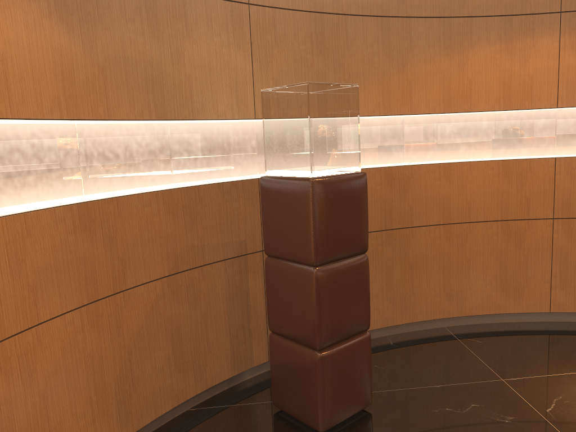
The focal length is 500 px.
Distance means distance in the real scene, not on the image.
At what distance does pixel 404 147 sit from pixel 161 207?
6.81 feet

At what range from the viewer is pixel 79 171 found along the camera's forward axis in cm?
246

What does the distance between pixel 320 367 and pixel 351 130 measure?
1346 mm

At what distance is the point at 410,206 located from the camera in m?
4.11

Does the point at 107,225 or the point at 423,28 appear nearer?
the point at 107,225

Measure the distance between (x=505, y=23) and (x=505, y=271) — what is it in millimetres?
2058

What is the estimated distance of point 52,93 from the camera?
2306mm

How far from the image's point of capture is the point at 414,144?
4.05m

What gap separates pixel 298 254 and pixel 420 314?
1.95 meters

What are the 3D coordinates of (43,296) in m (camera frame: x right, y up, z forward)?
(-1.12, -0.37, 2.28)

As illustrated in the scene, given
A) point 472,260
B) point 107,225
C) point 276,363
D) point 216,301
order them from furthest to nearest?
point 472,260 → point 216,301 → point 276,363 → point 107,225

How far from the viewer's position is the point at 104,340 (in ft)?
8.61

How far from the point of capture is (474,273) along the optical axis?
4304mm

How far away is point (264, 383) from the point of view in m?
3.55

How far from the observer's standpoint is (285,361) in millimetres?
3001

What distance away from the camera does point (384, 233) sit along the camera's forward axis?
4074 mm

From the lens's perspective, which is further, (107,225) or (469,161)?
(469,161)

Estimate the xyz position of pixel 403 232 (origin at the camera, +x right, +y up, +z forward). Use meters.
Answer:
(0.95, -0.13, 4.12)

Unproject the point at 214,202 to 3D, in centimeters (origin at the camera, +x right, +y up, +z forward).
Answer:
(-48, 9, 322)

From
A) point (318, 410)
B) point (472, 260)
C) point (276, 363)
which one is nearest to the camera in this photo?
point (318, 410)

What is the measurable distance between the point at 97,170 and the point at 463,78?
296 centimetres

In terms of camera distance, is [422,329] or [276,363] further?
[422,329]

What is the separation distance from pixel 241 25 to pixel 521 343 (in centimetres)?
323
